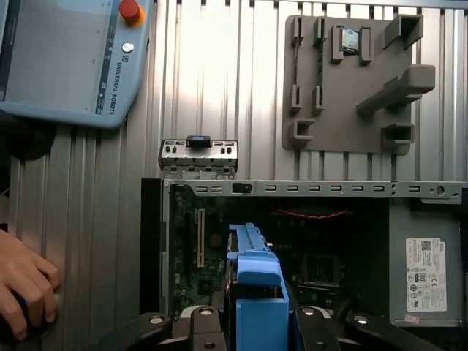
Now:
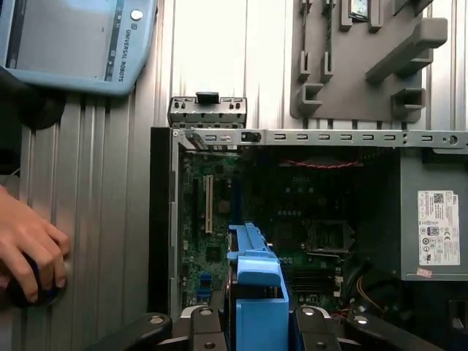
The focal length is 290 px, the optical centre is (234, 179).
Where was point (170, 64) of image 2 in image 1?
[162, 95]
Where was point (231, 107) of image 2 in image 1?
[222, 151]
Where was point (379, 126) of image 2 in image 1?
[369, 158]
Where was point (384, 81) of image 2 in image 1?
[374, 114]
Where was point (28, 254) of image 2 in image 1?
[17, 292]
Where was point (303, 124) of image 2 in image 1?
[294, 156]
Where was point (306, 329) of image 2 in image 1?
on the gripper
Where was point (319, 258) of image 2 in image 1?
[310, 291]
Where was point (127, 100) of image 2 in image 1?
[118, 132]
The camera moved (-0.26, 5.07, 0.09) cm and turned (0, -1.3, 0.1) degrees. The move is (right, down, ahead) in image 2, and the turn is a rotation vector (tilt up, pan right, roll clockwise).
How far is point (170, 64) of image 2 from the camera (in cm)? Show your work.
In image 1: (162, 95)
Lens distortion: small
With the camera's turn undone = (162, 95) rotated by (0, 1.3, -0.1) degrees = (169, 96)
Disparity in y = 96 - 64 = 32 px
Pixels from centre = 96 - 179 = -83 px
Depth = (focal length * move down - pixels from centre * move ahead) / disparity = (290 * 5.07 - (-83) * 0.09) / 32 = (1470.3 - (-7.47)) / 32 = 1477.77 / 32 = 46.2 cm
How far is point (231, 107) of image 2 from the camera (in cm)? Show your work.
In image 1: (222, 151)
Lens distortion: small
With the camera's turn undone = (222, 151) rotated by (0, 1.3, -0.1) degrees = (229, 151)
Disparity in y = 151 - 107 = 44 px
Pixels from centre = 151 - 179 = -28 px
Depth = (focal length * move down - pixels from centre * move ahead) / disparity = (290 * 5.07 - (-28) * 0.09) / 44 = (1470.3 - (-2.52)) / 44 = 1472.82 / 44 = 33.5 cm
